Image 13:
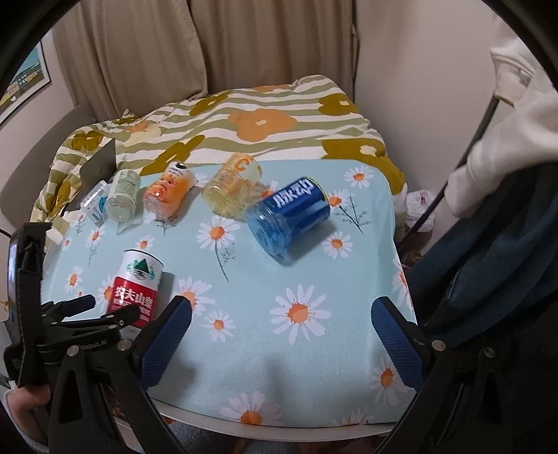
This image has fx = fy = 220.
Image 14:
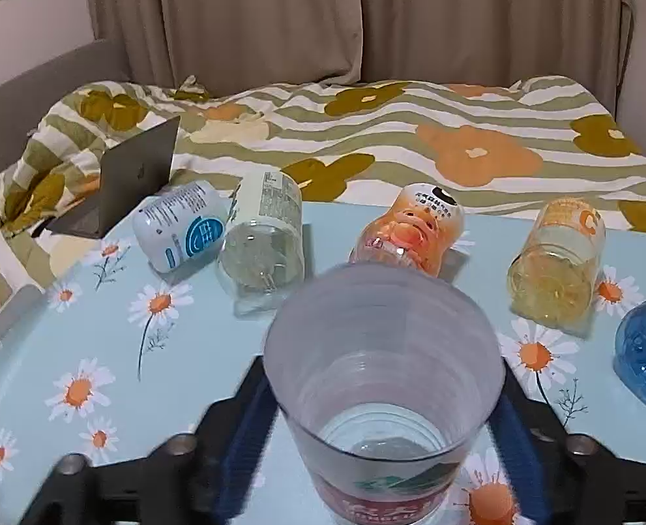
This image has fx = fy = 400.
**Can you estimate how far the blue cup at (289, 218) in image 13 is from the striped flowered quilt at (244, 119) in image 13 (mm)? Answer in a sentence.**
The distance separating the striped flowered quilt at (244, 119) in image 13 and the blue cup at (289, 218) in image 13 is roughly 774 mm.

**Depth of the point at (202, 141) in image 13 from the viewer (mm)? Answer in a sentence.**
The point at (202, 141) in image 13 is at a depth of 707 mm.

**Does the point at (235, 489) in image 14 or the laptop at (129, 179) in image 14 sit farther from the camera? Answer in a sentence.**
Of the point at (235, 489) in image 14 and the laptop at (129, 179) in image 14, the more remote from the camera is the laptop at (129, 179) in image 14.

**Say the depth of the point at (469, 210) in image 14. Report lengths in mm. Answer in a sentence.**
The depth of the point at (469, 210) in image 14 is 639 mm.

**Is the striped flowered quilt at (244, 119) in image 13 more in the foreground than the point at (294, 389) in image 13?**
No

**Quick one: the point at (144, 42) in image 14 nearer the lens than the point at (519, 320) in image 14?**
No

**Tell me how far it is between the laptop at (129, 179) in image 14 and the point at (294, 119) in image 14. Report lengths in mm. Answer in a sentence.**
The distance separating the laptop at (129, 179) in image 14 and the point at (294, 119) in image 14 is roughly 525 mm.

